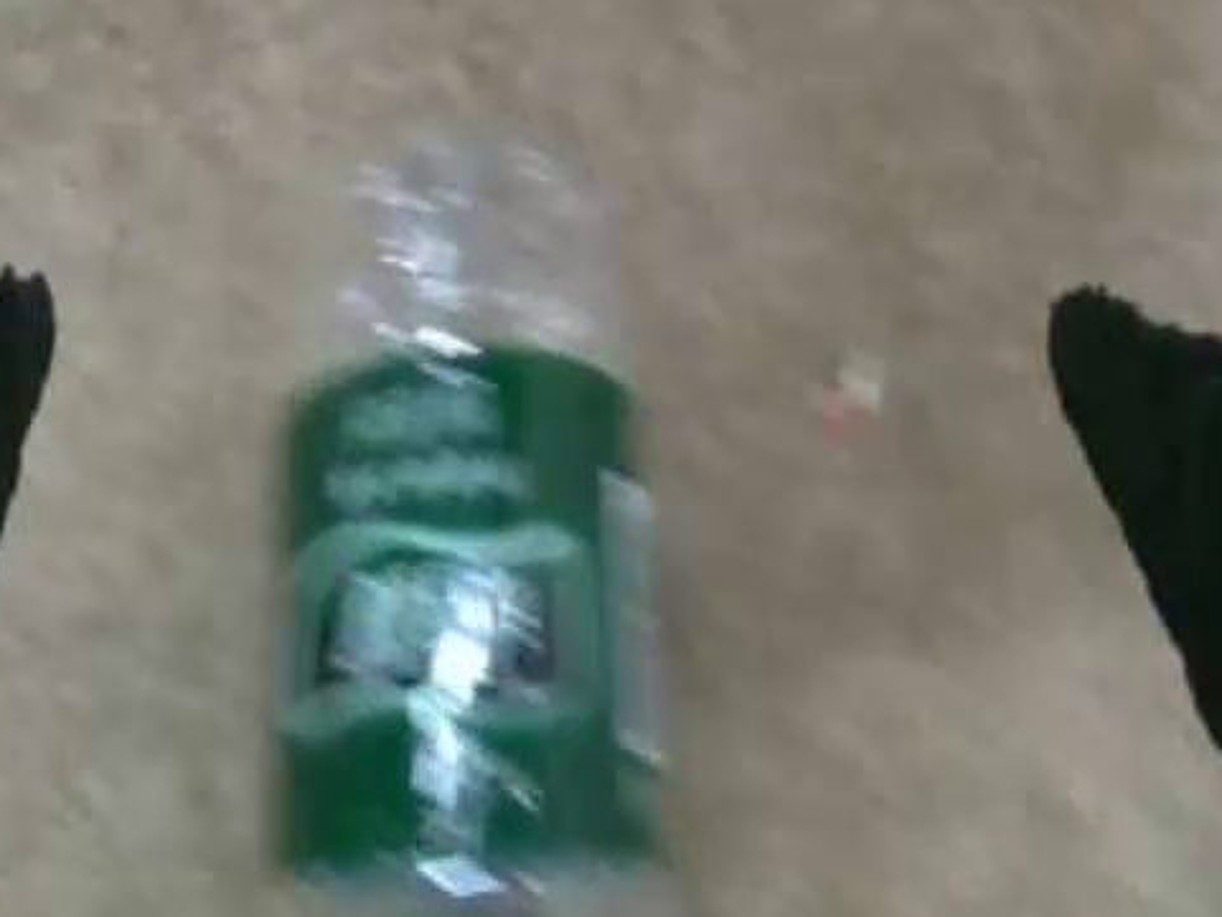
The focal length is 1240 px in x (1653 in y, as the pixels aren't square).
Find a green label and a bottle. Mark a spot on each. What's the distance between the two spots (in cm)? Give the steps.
Green label: at (471, 522), depth ~ 18.8 cm
Bottle: at (471, 699), depth ~ 18.1 cm
Gap in the image plane ~ 1.9 cm
Depth gap = 18.8 - 18.1 = 0.7 cm
Straight-line distance = sqrt(gap in the image plane**2 + depth gap**2) = sqrt(1.9**2 + 0.7**2) = 2.0 cm
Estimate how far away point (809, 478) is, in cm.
26.6
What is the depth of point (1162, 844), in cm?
25.1
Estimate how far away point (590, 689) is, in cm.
18.8
